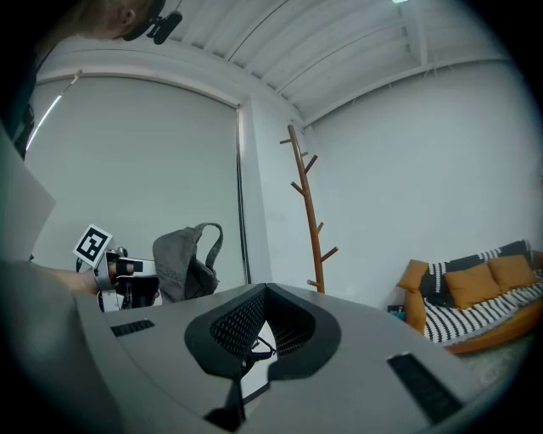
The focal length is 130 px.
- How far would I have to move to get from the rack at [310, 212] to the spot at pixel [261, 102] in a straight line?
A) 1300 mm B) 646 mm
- A)
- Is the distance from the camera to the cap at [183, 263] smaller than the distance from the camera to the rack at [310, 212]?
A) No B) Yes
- B)
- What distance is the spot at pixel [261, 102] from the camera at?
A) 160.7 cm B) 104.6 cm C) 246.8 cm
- B)
